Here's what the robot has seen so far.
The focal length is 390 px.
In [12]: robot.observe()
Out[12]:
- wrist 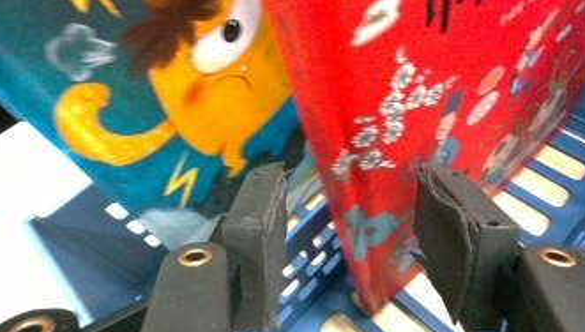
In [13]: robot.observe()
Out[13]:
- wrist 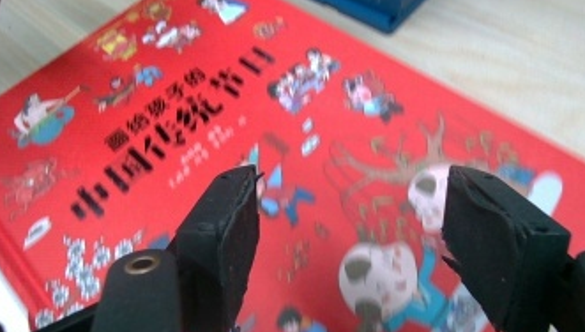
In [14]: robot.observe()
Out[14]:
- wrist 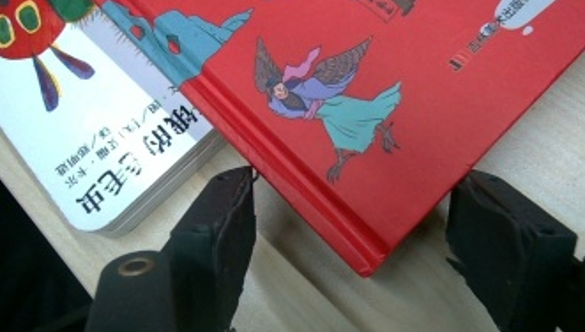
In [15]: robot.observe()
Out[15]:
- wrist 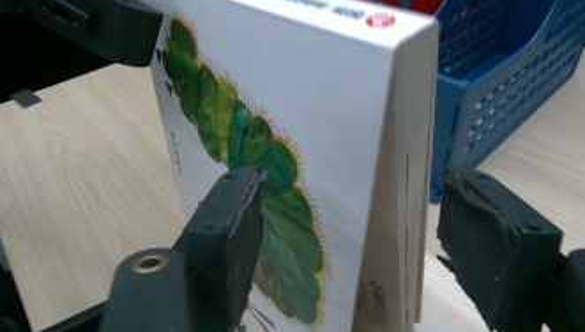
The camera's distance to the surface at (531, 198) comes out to 272 mm.
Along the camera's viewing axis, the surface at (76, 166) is 361 mm out.
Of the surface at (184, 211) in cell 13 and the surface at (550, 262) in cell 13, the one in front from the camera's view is the surface at (550, 262) in cell 13.
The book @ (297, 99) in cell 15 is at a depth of 121 mm.
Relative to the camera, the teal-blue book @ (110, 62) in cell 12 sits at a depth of 123 mm.
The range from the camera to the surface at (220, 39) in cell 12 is 143 mm.
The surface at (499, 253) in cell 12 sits 68 mm from the camera.
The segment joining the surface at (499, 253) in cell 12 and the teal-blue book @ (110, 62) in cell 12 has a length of 120 mm.
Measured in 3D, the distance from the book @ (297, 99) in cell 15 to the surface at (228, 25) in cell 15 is 37 mm.
